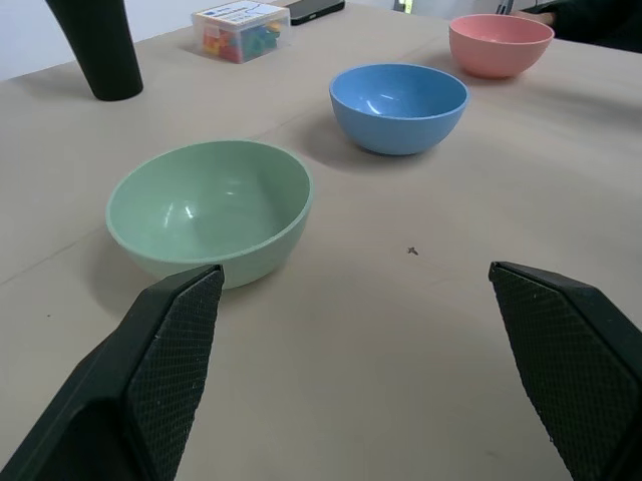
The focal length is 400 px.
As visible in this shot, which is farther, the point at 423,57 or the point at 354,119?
the point at 423,57

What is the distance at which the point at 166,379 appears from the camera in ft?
0.216

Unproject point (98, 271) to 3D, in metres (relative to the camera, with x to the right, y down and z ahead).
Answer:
(-0.166, 0.022, 0.289)

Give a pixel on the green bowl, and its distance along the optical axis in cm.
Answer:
[209,208], 31.6 cm

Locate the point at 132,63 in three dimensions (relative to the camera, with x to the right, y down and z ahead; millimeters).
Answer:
(-248, -233, 507)

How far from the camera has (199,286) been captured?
8.5 centimetres

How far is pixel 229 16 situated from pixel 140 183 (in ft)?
1.462

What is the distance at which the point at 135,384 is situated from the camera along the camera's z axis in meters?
0.059

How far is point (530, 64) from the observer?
1.690 feet

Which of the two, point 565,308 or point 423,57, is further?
point 423,57

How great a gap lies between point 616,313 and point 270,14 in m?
0.670

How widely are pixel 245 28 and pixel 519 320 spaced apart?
631 millimetres

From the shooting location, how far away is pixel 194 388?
0.079 metres

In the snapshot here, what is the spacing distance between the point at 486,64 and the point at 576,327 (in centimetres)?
53.6

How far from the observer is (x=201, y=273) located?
0.301 feet

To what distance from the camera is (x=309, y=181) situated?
26.3 cm

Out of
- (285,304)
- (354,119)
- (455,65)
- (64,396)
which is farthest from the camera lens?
(455,65)

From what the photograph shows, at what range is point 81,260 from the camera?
0.298m
